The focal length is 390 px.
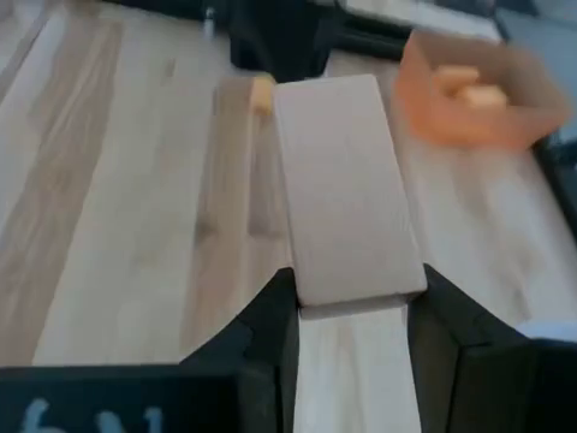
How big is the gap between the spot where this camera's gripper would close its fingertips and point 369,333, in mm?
224

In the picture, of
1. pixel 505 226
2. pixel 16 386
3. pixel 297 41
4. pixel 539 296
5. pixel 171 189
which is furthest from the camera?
pixel 505 226

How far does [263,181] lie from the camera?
1.223 ft

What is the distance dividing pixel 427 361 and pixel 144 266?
0.268m

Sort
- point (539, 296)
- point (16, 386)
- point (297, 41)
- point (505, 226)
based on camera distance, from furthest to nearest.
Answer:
1. point (505, 226)
2. point (539, 296)
3. point (297, 41)
4. point (16, 386)

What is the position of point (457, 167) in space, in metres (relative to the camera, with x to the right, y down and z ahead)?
(0.202, -0.058, 0.457)

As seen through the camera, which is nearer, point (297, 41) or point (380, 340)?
point (297, 41)

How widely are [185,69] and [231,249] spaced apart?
233mm

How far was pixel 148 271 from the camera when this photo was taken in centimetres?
29.6

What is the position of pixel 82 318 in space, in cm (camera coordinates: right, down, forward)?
(-14.2, 7.0, 26.6)

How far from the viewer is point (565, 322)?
36.8cm

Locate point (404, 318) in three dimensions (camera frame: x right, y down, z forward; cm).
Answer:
(2.3, 2.0, 7.6)

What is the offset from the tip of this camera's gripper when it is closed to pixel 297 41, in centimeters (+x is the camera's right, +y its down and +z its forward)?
(-0.8, -10.8, 8.8)

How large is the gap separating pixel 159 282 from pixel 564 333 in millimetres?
365

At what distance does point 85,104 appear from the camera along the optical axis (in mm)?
370

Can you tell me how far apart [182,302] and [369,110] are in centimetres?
23.1

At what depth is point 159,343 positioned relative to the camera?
27.0 centimetres

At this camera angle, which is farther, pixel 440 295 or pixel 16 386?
pixel 440 295

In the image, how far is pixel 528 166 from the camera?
49.6cm

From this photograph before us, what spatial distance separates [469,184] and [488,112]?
0.270 ft

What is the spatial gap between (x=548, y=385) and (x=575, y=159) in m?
0.573

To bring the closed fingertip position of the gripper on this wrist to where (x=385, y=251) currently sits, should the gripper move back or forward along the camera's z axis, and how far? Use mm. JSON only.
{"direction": "back", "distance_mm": 20}

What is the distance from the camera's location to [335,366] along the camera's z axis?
0.957ft

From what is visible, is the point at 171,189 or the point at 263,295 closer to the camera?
the point at 263,295

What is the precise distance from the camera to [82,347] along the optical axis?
257 millimetres

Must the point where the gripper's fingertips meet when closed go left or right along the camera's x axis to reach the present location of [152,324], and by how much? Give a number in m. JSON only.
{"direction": "left", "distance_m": 0.110}

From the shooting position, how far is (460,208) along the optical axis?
42.1 centimetres
